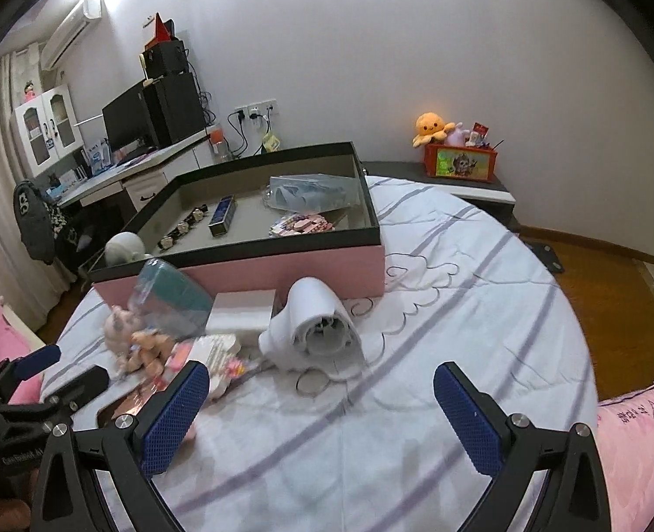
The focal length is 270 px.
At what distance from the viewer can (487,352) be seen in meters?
0.15

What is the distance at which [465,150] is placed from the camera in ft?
3.22

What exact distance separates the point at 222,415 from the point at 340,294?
0.12m

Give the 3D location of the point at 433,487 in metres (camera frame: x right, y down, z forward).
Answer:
(0.055, 0.108, 0.092)

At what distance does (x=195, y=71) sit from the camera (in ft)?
3.55

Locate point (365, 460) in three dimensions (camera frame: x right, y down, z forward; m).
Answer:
(0.021, 0.099, 0.112)

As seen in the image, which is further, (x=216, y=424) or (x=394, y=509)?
(x=216, y=424)

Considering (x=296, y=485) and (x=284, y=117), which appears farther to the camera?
(x=284, y=117)

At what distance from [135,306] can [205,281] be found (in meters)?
0.06

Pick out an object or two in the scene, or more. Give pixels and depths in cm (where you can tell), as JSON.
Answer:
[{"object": "white box", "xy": [242, 314], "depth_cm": 17.9}, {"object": "striped white bedcover", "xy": [434, 338], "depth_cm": 16.4}, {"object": "white hair dryer", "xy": [314, 329]}, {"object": "red toy box", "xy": [460, 161], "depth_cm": 102.1}]

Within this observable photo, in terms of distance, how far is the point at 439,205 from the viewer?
29.0cm

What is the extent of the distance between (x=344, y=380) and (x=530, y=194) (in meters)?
1.63

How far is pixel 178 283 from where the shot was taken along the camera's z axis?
17.7 cm

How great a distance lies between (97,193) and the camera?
41.74 inches

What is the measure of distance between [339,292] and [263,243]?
66mm

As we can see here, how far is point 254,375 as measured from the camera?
161mm

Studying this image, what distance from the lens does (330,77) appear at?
3.519ft

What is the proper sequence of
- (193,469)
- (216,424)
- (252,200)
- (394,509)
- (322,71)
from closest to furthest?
(394,509) → (193,469) → (216,424) → (252,200) → (322,71)
